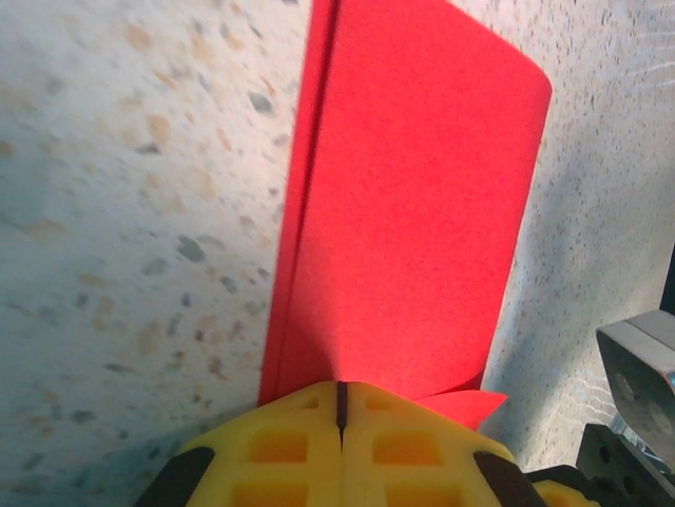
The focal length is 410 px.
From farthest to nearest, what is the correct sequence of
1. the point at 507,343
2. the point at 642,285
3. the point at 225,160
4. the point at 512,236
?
the point at 642,285
the point at 507,343
the point at 512,236
the point at 225,160

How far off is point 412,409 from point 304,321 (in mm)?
27

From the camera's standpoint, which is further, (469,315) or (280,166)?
(469,315)

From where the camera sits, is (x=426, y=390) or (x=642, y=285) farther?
(x=642, y=285)

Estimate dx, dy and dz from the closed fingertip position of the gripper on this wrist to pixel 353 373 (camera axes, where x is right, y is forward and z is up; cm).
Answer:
(0.3, 0.5, 0.5)

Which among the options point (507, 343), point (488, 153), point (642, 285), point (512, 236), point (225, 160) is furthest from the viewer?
point (642, 285)

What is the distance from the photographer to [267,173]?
0.233ft

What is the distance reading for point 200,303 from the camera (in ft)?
0.220

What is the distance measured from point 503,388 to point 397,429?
125 mm

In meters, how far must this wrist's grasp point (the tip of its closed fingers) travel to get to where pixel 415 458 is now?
0.026

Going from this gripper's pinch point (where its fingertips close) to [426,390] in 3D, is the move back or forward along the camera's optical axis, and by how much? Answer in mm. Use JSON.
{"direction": "forward", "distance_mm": 32}

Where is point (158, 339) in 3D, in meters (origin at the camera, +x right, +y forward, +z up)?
(-0.028, 0.063, -0.013)

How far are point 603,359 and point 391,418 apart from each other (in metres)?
0.122

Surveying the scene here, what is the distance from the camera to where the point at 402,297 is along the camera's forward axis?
0.106m

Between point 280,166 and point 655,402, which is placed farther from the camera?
point 655,402

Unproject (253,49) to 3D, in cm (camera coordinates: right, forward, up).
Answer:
(-1.3, 6.5, 3.2)

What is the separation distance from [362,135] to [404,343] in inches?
2.23

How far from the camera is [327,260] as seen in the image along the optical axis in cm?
8.5

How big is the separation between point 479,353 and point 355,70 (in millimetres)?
108

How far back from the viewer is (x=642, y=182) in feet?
0.943

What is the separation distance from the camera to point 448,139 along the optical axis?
0.106m

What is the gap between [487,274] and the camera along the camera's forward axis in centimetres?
13.7

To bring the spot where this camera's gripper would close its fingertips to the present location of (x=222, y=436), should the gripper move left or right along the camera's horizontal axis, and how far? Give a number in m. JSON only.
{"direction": "left", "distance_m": 0.020}

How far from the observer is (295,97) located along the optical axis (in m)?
0.072

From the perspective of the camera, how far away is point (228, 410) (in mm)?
75

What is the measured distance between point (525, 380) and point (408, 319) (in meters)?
0.117

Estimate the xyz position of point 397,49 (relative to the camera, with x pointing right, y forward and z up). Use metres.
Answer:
(0.013, 0.086, 0.043)
